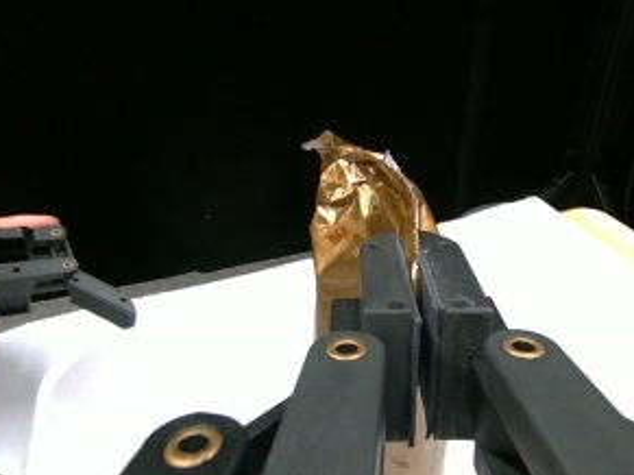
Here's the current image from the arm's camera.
Can you tell if the spot at pixel (251, 88) is more than 47 centimetres away from the camera? Answer: Yes.
Can you tell if the spot at pixel (66, 286) is more than 42 centimetres away from the camera? Answer: No.
Can you tell if the spot at pixel (155, 332) is more than 14 centimetres away from the camera? Answer: Yes.
Can you tell if the spot at pixel (153, 354) is more than 51 centimetres away from the camera? Answer: No.
Can you tell if the spot at pixel (397, 303) is more than 6 centimetres away from the camera? Answer: Yes.
Can you tell if the spot at pixel (519, 314) is more than 10 centimetres away from the camera? Answer: Yes.
